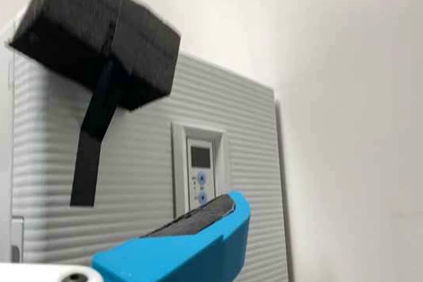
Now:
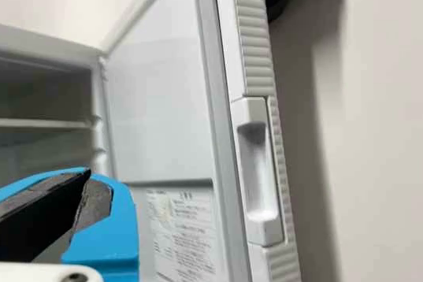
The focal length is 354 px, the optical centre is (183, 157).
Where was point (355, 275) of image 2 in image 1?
out of view
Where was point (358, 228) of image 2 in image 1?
out of view
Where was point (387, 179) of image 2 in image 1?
out of view
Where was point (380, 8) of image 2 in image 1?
out of view
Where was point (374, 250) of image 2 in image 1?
out of view
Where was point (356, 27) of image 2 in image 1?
out of view
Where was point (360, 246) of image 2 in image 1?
out of view
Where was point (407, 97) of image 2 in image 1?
out of view
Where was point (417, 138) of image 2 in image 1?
out of view
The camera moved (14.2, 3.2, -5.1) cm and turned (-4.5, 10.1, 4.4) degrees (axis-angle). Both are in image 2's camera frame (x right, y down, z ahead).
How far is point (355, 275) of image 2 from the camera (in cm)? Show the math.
Same point in image 1: out of view, so can't triangulate
Depth by eye ≈ 24.3 cm
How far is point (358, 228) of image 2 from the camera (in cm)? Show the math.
Same point in image 1: out of view, so can't triangulate
Depth by eye ≈ 23.9 cm
